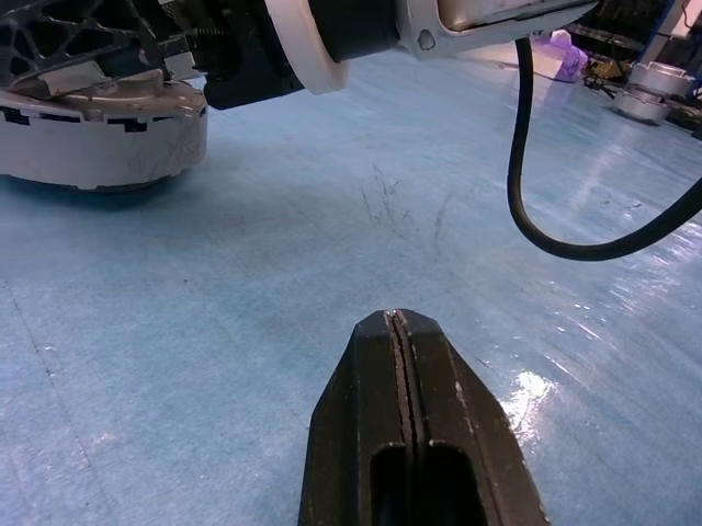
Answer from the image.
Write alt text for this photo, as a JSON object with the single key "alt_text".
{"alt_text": "Wrist-camera view of a black gripper over a scuffed, shiny blue surface, with white and black robotic parts and a looping black cable above."}
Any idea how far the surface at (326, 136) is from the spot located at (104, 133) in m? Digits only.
0.166
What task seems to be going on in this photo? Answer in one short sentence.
No clear task is visible; the gripper is just held above a blue surface without holding anything.
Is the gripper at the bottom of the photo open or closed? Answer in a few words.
It's closed.
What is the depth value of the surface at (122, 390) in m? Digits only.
0.111
